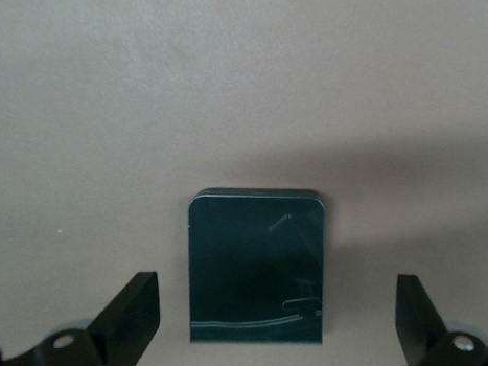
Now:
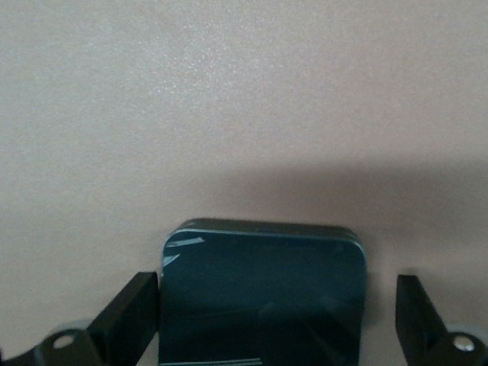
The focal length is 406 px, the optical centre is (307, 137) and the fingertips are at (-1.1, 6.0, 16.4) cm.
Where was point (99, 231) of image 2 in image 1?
[140, 200]
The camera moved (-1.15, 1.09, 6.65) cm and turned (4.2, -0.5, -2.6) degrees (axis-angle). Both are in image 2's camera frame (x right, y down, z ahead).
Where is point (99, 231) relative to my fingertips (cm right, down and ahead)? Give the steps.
Same point in image 1: (140, 200)
Lens distortion: small
With the camera's turn undone = (140, 200) rotated by (-4.2, 0.5, 2.6) degrees = (139, 223)
Parallax in x = 139 − 99 = 40 px
Pixels from centre = 139 − 307 = -168 px
Depth = (focal length × move right − pixels from centre × move ahead) ÷ parallax = (406 × (-1.15) − (-168) × 6.65) ÷ 40 = (-466.9 − (-1117.2)) ÷ 40 = 650.3 ÷ 40 = 16.3 cm
Right of the camera = (x − centre x) × depth ÷ focal length = (99 − 307) × 16.3 ÷ 406 = -8.4 cm
Down from the camera = (y − centre y) × depth ÷ focal length = (231 − 137) × 16.3 ÷ 406 = 3.8 cm
From the fingertips = (right, down, depth) − fingertips = (-8.4, 3.8, 16.3) − (-1.1, 6.0, 16.4) = (-7.3, -2.2, -0.1) cm
Between the fingers? no
